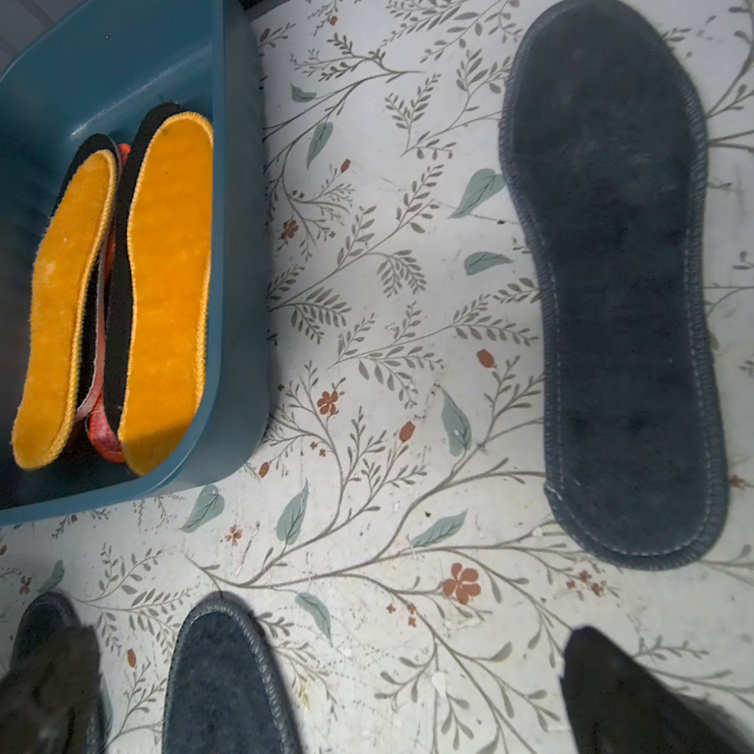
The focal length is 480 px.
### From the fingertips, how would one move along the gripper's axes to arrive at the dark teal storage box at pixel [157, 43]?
Left: 14.0 cm, up: 14.1 cm and forward: 37.8 cm.

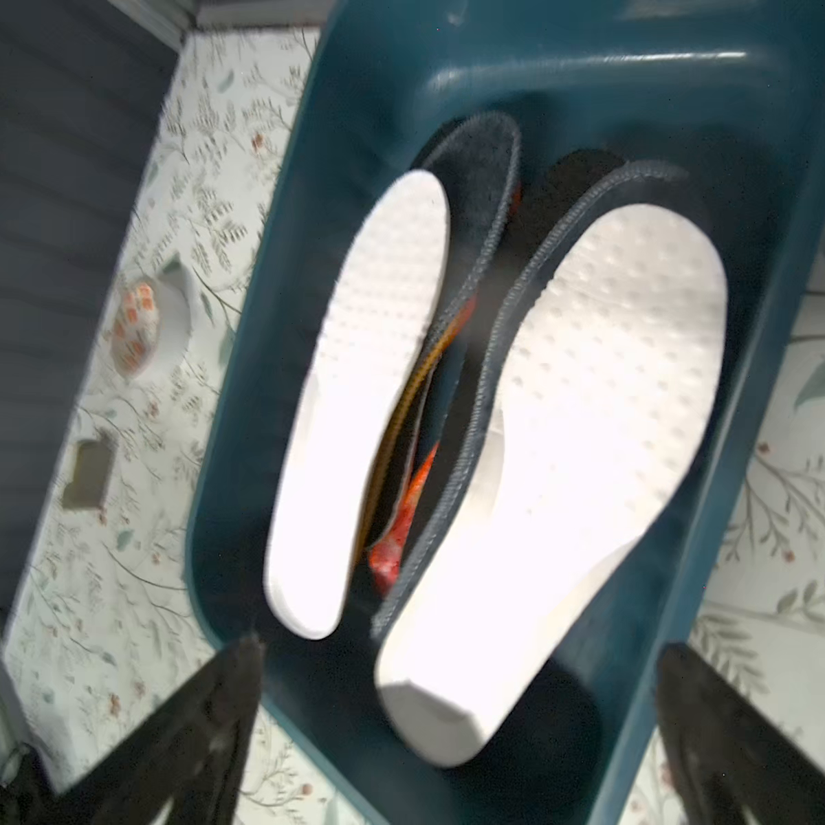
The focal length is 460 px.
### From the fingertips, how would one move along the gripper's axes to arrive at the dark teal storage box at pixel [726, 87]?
Right: 11.4 cm, up: 11.3 cm and forward: 17.5 cm.

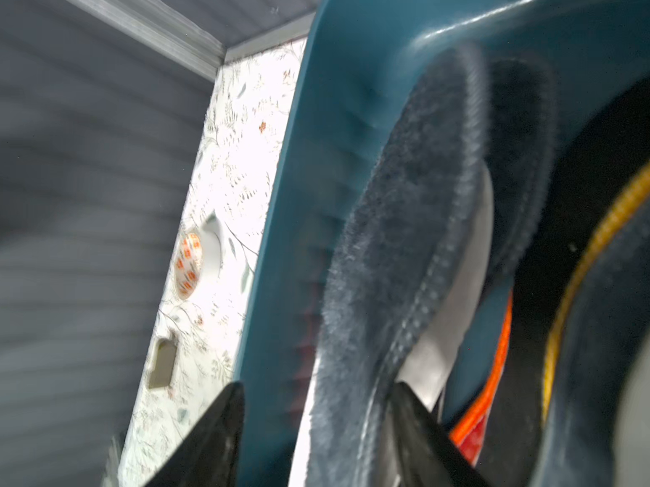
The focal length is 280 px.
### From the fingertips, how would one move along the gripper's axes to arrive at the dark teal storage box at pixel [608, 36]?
Right: 12.1 cm, up: 10.5 cm and forward: 8.1 cm.

